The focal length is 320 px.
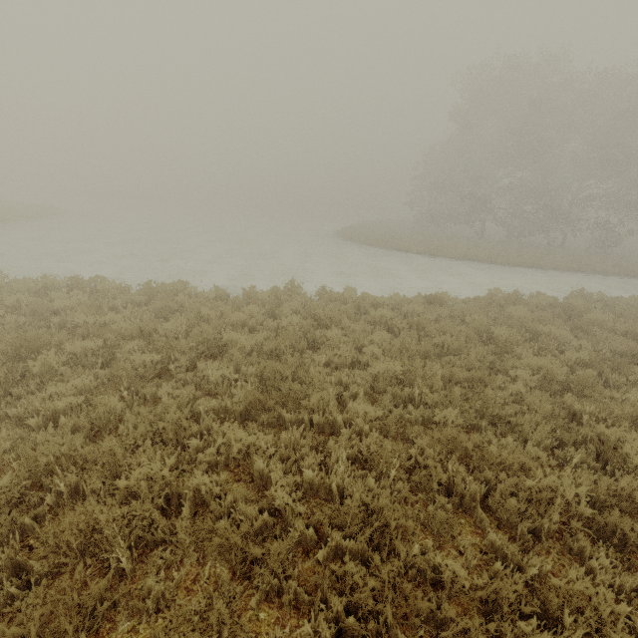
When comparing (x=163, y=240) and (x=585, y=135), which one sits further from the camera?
(x=585, y=135)

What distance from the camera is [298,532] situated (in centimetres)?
317

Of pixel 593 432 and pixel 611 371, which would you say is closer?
pixel 593 432

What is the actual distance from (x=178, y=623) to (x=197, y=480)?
1.21 meters

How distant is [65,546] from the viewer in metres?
2.93

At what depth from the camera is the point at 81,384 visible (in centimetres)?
526

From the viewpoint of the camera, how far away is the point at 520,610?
281 cm

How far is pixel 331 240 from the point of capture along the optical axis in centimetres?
2844

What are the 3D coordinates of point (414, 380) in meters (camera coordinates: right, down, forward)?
(1.88, 1.21, 6.30)

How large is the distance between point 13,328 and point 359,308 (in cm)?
867

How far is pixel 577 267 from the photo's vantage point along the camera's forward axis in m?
23.2

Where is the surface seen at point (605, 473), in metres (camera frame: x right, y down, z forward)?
(4.28, 2.30, 4.76)

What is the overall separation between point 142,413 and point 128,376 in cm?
118

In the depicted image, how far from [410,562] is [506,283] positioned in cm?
1812

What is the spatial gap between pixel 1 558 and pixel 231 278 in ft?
41.5

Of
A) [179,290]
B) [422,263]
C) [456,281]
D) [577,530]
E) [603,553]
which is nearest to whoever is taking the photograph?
[603,553]

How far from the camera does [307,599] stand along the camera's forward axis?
9.57 ft

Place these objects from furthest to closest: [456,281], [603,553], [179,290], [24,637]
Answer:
[456,281] → [179,290] → [603,553] → [24,637]

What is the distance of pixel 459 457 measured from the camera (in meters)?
4.49

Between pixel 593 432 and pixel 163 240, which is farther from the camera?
pixel 163 240

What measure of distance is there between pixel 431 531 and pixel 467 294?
12864 millimetres
